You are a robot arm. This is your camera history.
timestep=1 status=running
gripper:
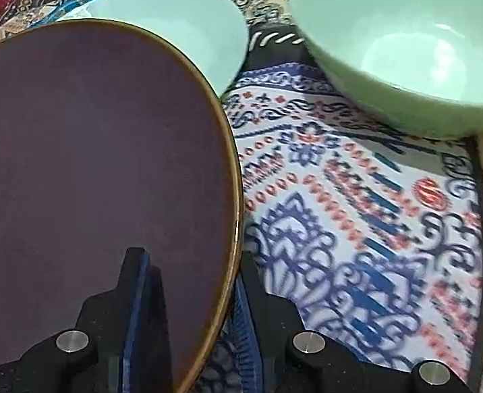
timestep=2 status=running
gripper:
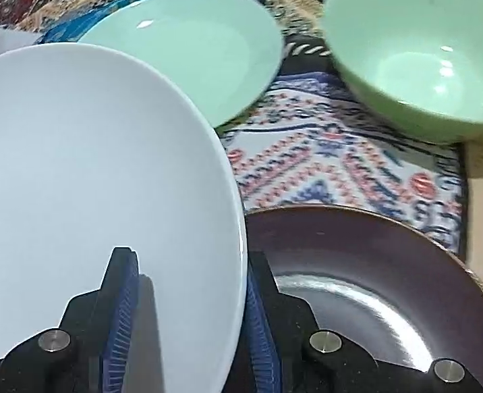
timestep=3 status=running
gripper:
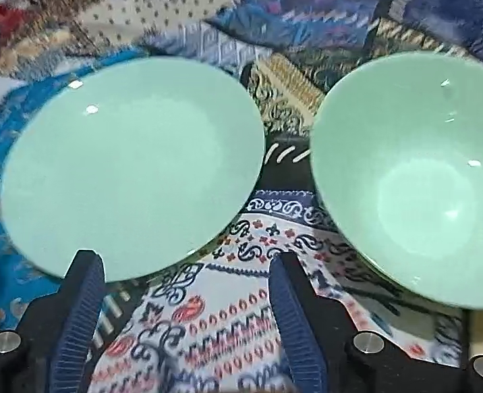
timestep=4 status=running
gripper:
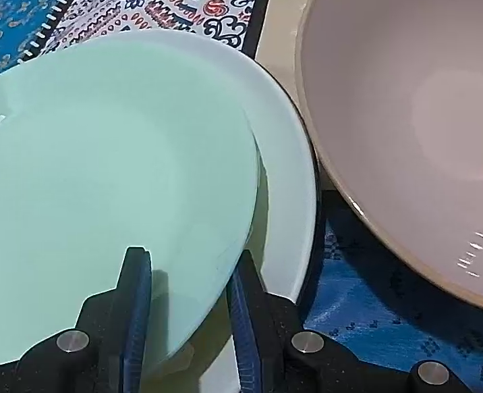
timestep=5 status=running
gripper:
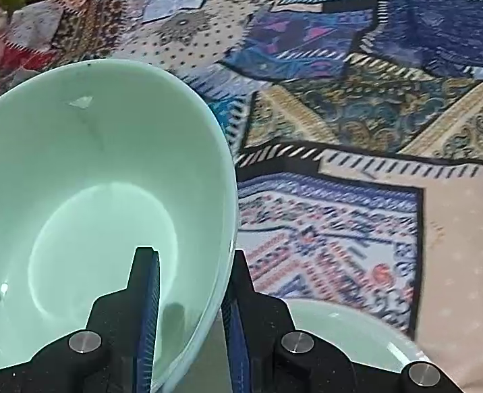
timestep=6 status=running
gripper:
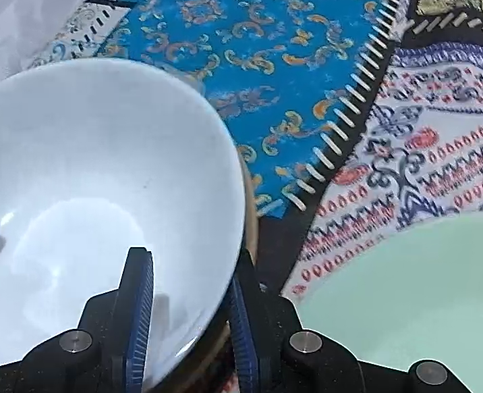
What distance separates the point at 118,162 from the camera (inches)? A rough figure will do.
Depth: 6 inches.
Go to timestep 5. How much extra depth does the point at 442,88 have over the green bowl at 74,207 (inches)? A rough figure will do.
By about 7 inches.
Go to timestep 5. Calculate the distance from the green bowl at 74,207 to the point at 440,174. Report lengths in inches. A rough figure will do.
approx 11 inches
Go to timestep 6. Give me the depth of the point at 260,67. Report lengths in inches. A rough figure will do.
Estimated at 10 inches.
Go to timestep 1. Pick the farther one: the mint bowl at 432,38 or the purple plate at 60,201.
The mint bowl is the more distant one.
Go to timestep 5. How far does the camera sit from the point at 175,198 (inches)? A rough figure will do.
I'd estimate 6 inches.
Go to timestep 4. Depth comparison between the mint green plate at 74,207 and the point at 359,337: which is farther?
I'd go with the mint green plate at 74,207.
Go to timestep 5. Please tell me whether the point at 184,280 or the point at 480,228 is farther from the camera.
It's the point at 480,228.
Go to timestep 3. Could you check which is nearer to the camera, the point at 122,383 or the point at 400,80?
The closer one is the point at 122,383.
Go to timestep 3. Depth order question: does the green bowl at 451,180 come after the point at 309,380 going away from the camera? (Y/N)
Y
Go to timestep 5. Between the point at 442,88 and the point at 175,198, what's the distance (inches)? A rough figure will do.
Around 12 inches, point to point.
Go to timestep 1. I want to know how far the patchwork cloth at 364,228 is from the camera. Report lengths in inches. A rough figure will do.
Close to 6 inches.
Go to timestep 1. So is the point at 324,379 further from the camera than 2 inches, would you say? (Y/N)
Y
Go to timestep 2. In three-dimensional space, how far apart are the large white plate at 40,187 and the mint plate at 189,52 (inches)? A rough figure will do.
Roughly 8 inches in a straight line.
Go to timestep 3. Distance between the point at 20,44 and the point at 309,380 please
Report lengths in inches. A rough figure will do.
approx 30 inches
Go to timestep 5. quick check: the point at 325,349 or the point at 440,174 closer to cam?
The point at 325,349 is nearer.
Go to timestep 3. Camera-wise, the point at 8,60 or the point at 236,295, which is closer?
The point at 236,295 is in front.
